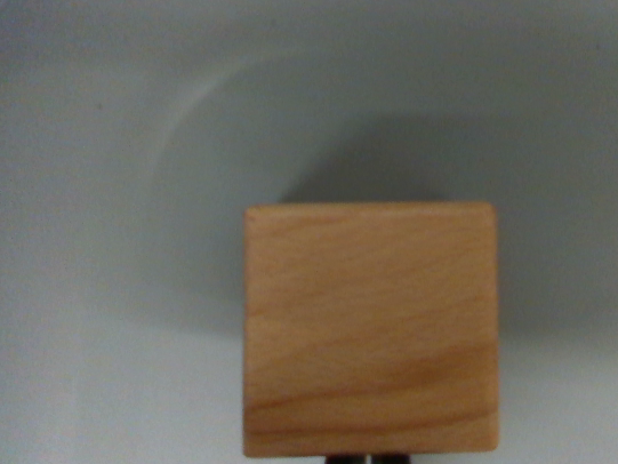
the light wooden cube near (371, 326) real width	4 cm.
